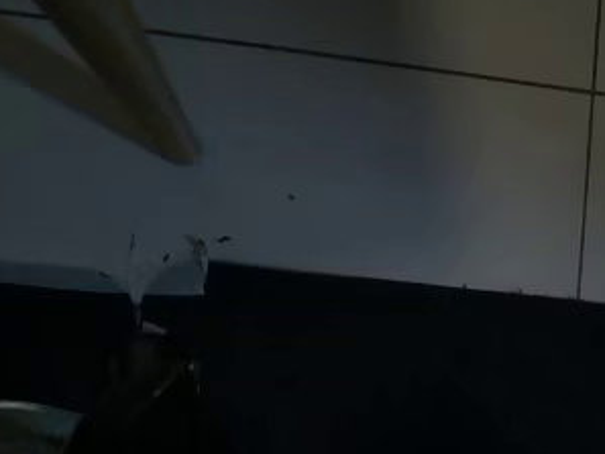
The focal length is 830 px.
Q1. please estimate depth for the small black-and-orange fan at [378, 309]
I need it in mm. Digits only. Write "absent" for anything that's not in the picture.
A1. absent

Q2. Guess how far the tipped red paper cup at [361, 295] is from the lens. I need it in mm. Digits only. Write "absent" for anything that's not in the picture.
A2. absent

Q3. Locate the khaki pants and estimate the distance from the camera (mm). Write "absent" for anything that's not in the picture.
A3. absent

